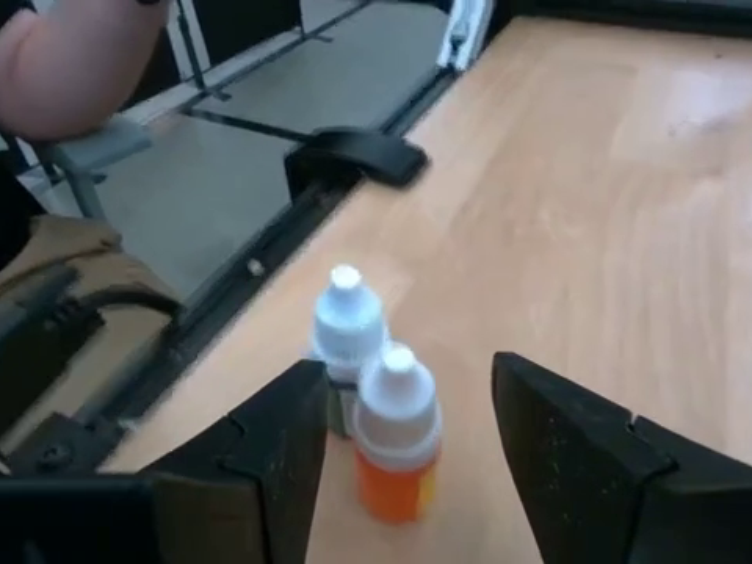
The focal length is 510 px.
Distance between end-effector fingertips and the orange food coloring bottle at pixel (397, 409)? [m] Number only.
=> 0.020
